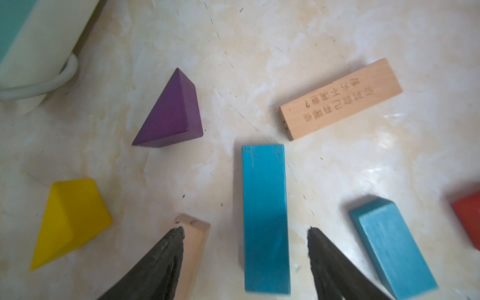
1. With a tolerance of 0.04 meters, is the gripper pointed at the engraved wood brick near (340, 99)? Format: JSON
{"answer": false}
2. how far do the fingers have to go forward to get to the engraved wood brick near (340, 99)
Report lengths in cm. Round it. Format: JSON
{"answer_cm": 5}
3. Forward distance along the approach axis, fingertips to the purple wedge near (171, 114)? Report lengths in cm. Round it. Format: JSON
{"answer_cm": 4}
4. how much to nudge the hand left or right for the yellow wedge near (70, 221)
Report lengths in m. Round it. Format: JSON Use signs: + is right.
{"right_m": -0.11}
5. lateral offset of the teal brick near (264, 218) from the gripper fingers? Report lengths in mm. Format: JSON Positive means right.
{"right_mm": 15}
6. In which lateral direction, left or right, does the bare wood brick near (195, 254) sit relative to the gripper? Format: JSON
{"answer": "left"}
